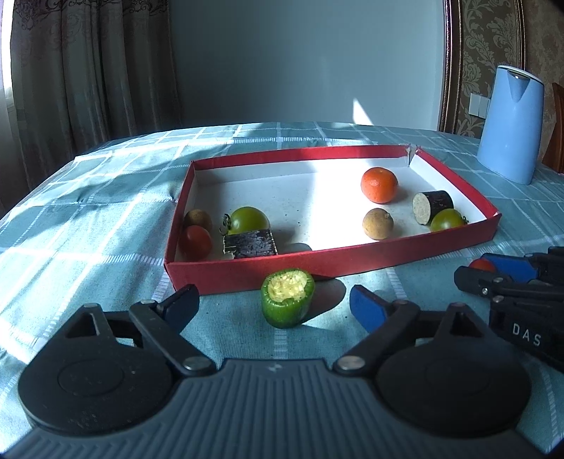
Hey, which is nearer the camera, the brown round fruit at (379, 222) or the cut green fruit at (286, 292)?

the cut green fruit

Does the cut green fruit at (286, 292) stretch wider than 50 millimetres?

no

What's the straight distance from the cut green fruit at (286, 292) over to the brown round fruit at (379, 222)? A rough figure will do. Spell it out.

one hundred thirteen millimetres

